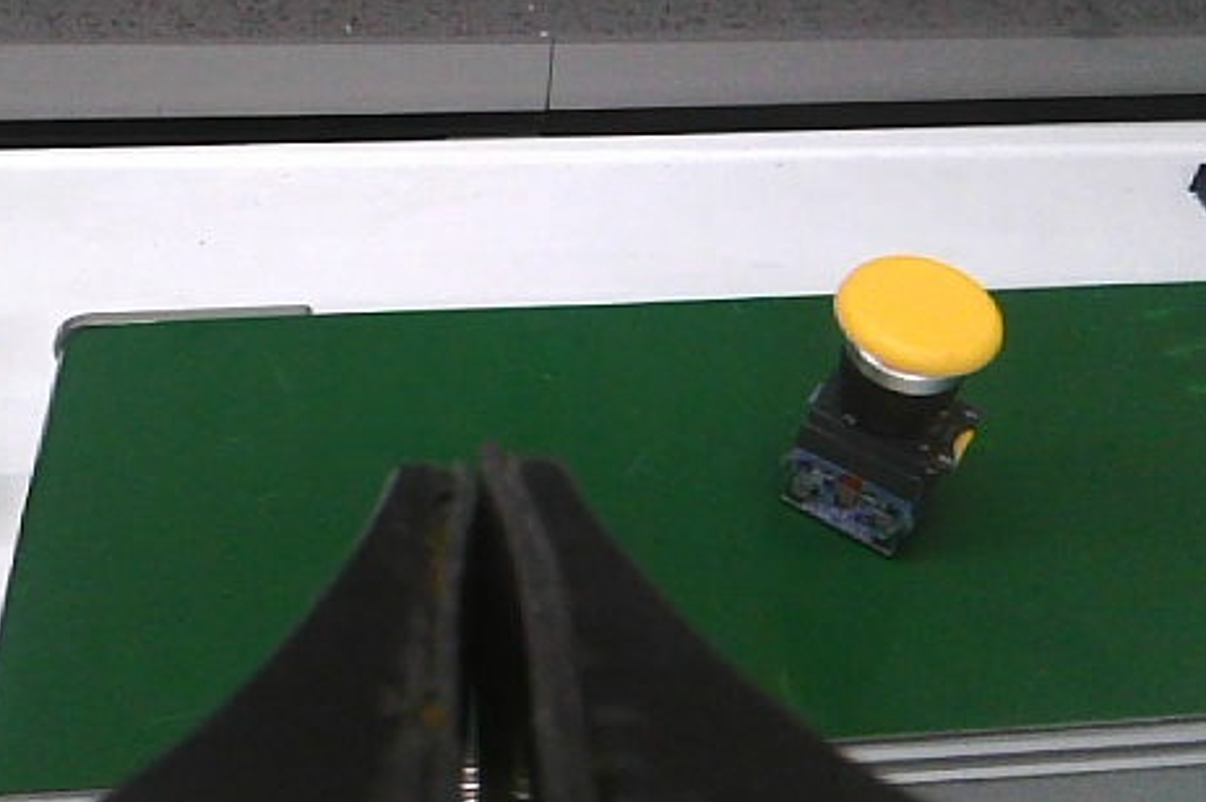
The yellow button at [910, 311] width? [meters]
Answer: about 0.039 meters
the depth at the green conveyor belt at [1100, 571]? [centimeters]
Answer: about 34.0 centimeters
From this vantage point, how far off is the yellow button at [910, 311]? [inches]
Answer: about 12.5 inches
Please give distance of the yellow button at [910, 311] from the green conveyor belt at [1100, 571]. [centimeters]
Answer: about 9.4 centimeters
